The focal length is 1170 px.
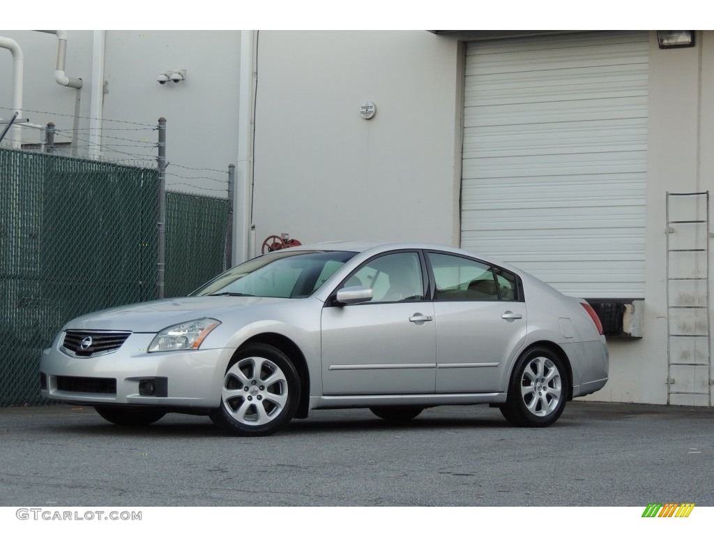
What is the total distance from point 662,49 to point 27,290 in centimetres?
804

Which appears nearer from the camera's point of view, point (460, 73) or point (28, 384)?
point (28, 384)

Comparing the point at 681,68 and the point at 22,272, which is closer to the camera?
the point at 22,272

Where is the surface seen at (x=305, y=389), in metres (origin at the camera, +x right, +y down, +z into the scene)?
(-0.38, 0.91, 8.78)

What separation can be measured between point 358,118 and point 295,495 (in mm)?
10787

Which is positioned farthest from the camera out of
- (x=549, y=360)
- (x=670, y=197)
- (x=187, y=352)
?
(x=670, y=197)

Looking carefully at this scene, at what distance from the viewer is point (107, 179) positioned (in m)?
12.9

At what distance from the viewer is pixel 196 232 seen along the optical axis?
1495cm

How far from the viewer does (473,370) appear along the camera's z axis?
9641 millimetres

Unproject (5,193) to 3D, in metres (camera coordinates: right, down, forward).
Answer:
(-3.46, -0.73, 11.52)

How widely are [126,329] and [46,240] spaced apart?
160 inches

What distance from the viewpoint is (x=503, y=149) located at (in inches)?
601

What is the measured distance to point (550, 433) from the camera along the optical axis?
31.3 ft

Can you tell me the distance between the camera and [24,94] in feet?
61.7

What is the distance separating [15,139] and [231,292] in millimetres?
8093

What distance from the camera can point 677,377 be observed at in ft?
45.9

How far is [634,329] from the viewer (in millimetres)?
14062

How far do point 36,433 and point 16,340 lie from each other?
3208 millimetres

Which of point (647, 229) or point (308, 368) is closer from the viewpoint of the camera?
point (308, 368)

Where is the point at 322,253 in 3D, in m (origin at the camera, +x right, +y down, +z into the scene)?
(-0.29, -0.12, 9.69)

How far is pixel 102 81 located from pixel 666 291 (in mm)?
9284

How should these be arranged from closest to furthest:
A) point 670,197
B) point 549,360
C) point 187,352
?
point 187,352 < point 549,360 < point 670,197

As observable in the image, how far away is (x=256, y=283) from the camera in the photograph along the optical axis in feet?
31.2
